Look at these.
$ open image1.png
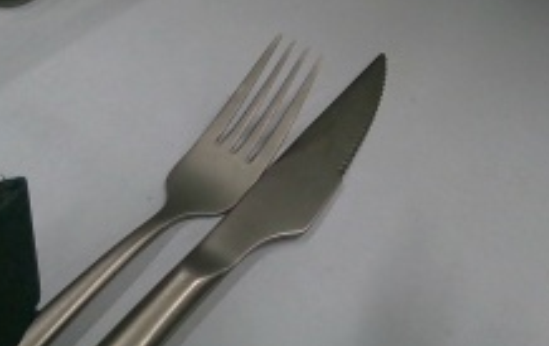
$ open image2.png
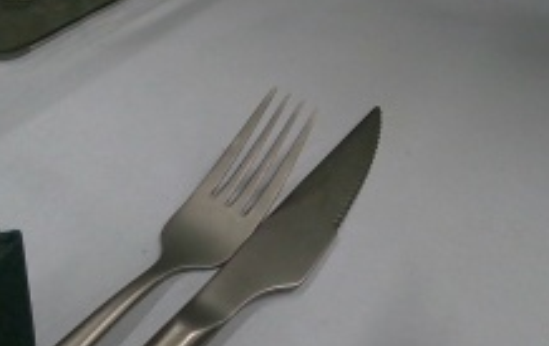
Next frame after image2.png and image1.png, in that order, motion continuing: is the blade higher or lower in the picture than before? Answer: higher
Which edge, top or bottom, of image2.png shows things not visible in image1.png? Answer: top
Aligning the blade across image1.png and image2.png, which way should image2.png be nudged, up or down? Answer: up
